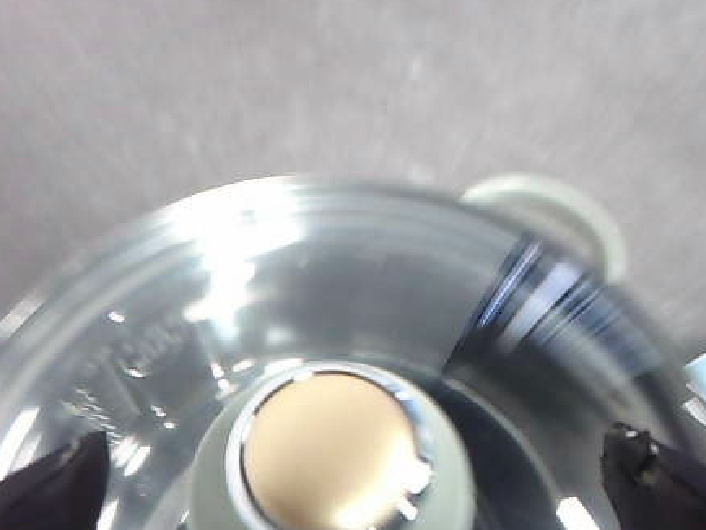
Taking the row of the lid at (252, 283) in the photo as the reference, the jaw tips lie below it.
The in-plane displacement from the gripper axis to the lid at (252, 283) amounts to 41mm to the left and 21mm down.
